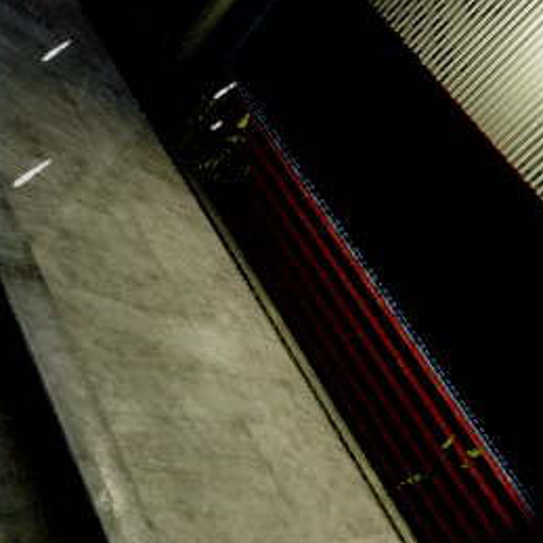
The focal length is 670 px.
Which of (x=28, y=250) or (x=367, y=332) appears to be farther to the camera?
(x=367, y=332)

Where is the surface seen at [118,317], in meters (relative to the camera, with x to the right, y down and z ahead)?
(-1.02, 0.34, 4.62)

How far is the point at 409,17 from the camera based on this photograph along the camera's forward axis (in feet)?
23.0

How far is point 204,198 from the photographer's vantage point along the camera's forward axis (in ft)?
26.1

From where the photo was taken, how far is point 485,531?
5215 mm

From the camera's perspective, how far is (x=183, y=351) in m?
4.90

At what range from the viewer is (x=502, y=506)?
519 centimetres

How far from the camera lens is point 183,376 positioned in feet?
15.2

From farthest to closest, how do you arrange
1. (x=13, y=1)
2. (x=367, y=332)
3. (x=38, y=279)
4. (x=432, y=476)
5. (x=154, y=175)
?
1. (x=13, y=1)
2. (x=154, y=175)
3. (x=367, y=332)
4. (x=432, y=476)
5. (x=38, y=279)

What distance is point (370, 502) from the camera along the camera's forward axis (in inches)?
205

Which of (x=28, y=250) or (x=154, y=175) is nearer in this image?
(x=28, y=250)

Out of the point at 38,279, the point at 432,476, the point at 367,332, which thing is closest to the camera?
the point at 38,279

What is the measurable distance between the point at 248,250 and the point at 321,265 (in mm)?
994

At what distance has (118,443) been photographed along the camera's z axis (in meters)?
3.65

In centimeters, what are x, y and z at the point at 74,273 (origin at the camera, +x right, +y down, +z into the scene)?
(-129, 6, 464)

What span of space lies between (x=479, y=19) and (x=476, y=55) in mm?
327

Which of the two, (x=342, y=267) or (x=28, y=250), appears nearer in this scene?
(x=28, y=250)

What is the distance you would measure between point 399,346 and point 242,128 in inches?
128

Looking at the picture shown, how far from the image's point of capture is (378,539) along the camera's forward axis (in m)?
4.85

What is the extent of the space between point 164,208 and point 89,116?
1145 millimetres

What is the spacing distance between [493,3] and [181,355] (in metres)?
4.26

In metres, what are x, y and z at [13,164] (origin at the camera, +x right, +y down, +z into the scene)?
(-1.80, -0.69, 5.16)

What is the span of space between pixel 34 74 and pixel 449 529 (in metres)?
5.46
